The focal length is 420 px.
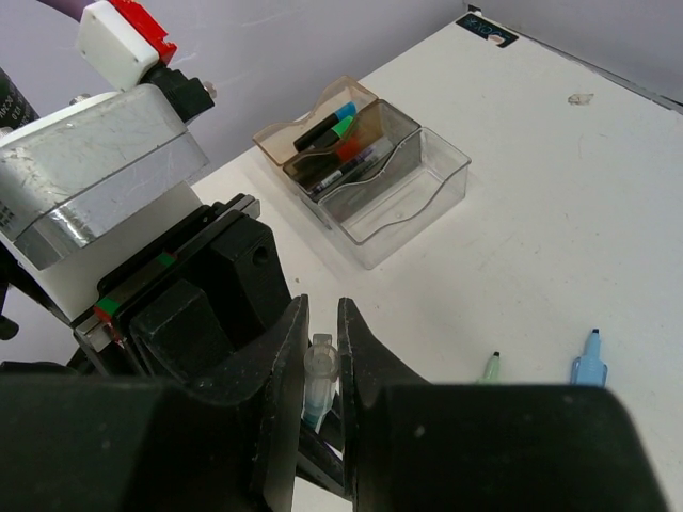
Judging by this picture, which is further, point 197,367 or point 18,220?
point 197,367

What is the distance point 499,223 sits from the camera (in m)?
0.481

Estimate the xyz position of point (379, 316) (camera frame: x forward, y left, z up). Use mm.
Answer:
(459, -41, -59)

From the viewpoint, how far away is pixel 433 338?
43.3 cm

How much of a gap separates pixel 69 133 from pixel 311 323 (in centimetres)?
39.9

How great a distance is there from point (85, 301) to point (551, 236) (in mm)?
455

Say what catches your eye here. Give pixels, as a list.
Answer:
- clear cap (322, 361)
- containers (442, 171)

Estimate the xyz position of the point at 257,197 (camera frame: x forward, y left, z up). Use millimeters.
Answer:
(589, 119, 91)

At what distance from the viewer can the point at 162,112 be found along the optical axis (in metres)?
0.099

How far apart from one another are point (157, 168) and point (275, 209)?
478 mm

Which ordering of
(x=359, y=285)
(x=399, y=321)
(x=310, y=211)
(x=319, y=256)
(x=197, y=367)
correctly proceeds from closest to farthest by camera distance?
(x=197, y=367)
(x=399, y=321)
(x=359, y=285)
(x=319, y=256)
(x=310, y=211)

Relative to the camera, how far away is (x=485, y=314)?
432 mm

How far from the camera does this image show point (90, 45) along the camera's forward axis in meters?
0.109

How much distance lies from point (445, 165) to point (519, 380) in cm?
25.6

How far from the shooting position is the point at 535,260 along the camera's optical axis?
449mm

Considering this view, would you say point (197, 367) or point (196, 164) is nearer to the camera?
point (196, 164)

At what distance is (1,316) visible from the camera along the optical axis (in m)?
0.200

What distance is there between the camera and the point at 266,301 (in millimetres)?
159
